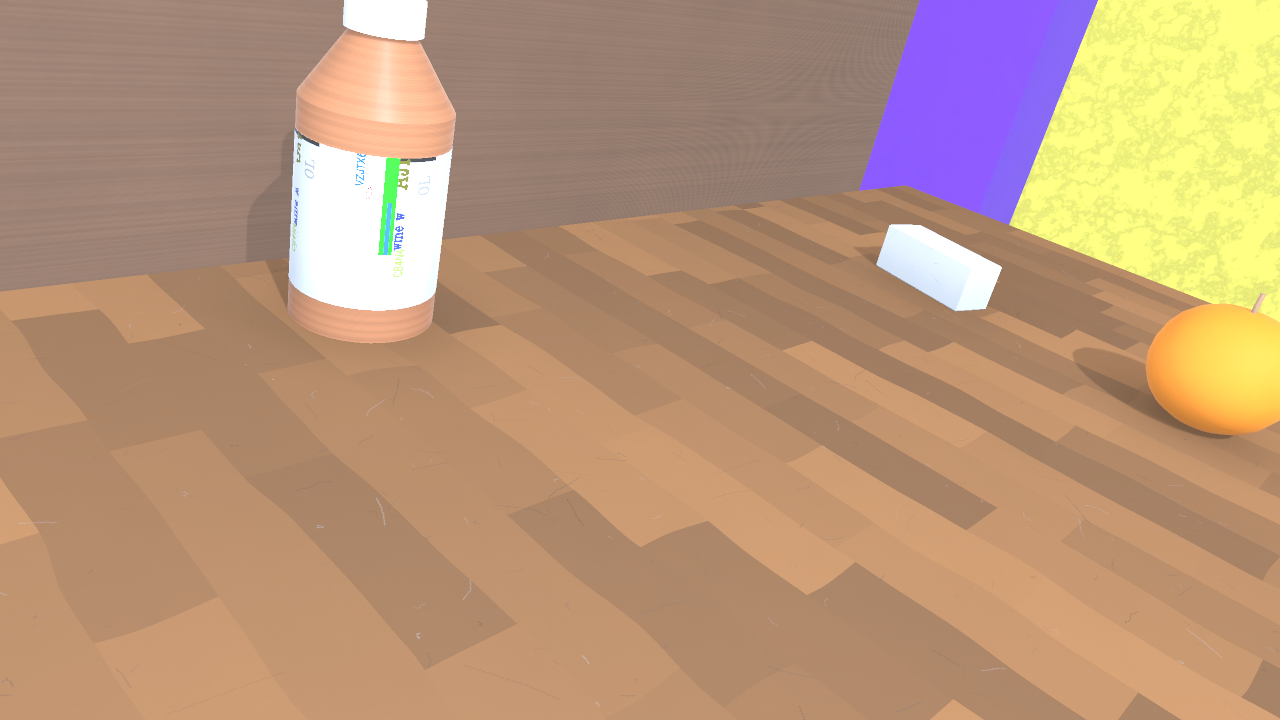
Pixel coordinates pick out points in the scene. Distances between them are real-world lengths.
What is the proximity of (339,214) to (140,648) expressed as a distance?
181mm

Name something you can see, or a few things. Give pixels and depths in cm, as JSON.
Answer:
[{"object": "bottle", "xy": [370, 180], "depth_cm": 34.9}]

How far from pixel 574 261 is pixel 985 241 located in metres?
0.38

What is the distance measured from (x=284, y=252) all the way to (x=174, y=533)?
263mm

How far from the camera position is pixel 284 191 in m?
0.48

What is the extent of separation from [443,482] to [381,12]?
0.17 m

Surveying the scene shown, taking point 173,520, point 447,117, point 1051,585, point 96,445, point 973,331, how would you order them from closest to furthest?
point 173,520 → point 96,445 → point 1051,585 → point 447,117 → point 973,331

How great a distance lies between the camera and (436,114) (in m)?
0.35

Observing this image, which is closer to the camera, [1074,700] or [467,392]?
[1074,700]

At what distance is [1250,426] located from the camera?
1.487 ft

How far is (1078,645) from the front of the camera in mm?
298

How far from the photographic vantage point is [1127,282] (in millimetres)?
711

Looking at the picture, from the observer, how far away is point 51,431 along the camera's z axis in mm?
288

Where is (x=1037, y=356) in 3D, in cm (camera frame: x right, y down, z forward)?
(22.5, -0.2, 52.7)

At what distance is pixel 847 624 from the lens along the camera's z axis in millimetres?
284

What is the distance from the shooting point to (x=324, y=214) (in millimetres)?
356

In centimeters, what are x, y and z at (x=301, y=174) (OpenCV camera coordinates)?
(-13.0, -7.1, 35.7)

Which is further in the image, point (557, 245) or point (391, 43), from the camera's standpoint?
point (557, 245)
